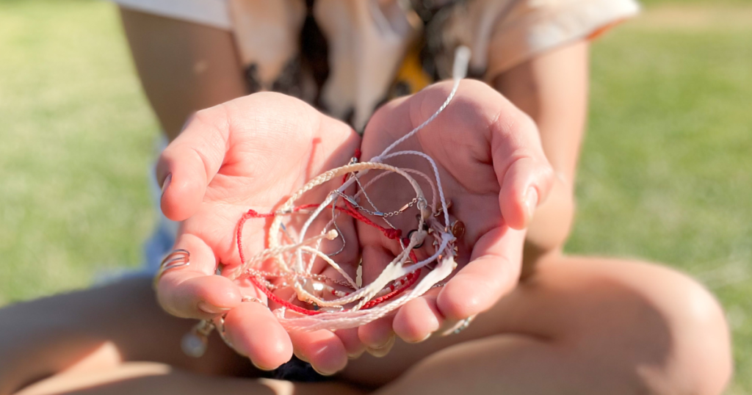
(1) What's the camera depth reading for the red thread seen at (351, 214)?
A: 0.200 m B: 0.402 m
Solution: B
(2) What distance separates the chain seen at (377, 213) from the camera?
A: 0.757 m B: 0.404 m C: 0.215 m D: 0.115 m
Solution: B
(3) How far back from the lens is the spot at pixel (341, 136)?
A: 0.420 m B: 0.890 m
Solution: A
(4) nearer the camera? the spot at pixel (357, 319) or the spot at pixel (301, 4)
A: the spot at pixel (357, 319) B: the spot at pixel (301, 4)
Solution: A
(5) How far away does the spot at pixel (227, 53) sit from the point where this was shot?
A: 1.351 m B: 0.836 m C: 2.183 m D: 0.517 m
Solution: D
